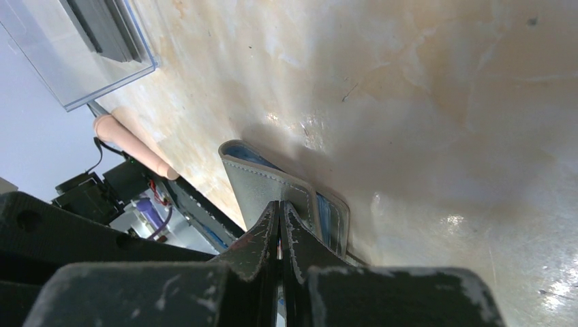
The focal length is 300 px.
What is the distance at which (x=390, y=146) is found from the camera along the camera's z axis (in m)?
0.093

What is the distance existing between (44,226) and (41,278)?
0.054ft

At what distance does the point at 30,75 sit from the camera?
0.593 meters

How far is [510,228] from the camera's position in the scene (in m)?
0.079

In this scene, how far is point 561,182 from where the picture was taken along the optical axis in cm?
6.4

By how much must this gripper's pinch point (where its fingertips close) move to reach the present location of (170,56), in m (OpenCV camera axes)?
(-0.069, -0.087, 0.031)

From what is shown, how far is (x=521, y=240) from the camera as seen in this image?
0.079m

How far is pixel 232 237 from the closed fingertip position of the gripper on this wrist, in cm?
22.0

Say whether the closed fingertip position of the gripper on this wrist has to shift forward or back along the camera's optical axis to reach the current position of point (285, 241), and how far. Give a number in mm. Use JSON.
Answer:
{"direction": "back", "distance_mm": 55}

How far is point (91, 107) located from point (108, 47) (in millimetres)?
567

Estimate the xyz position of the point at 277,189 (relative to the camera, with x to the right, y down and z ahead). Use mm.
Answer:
(-6, 12, 147)

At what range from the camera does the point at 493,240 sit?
0.279ft

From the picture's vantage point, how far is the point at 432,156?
84mm

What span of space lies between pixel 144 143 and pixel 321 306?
0.459 meters

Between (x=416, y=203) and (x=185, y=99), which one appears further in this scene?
(x=185, y=99)

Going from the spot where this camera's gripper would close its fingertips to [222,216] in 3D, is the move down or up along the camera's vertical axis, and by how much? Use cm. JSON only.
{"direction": "down", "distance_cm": 4.0}

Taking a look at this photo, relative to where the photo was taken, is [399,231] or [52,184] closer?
[399,231]

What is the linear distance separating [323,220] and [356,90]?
73 mm

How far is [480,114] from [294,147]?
7.9cm

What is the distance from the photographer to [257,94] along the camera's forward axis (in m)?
0.132

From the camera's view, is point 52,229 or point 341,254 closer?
point 52,229

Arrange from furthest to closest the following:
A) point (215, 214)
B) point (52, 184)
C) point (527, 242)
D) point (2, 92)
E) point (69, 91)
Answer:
point (52, 184) → point (2, 92) → point (215, 214) → point (69, 91) → point (527, 242)

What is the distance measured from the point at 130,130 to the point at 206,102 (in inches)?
13.77

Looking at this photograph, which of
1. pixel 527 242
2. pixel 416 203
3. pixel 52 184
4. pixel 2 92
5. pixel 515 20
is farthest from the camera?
pixel 52 184

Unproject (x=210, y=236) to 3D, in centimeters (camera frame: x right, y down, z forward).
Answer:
(-11.5, 10.4, 43.3)

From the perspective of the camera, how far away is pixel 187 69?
0.564ft

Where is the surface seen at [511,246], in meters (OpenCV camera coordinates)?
(0.062, 0.023, 0.082)
